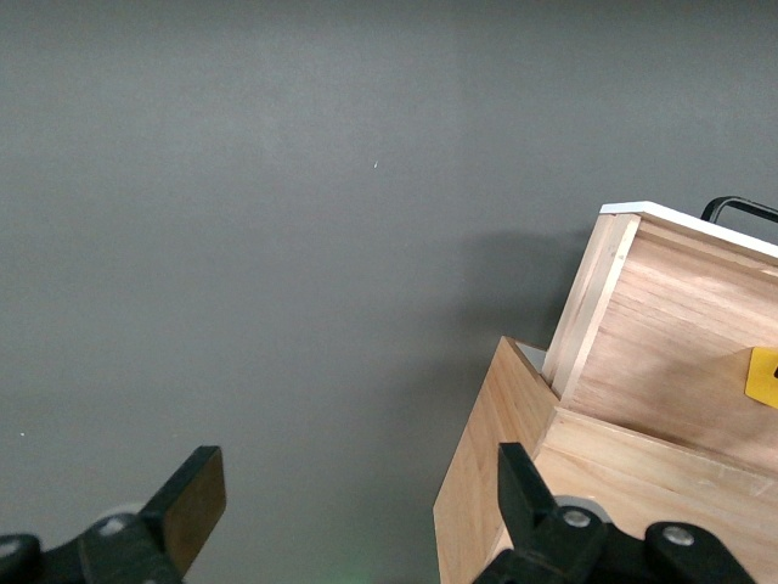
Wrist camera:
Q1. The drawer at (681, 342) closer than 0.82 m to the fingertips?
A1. yes

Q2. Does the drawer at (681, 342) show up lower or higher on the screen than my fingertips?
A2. higher

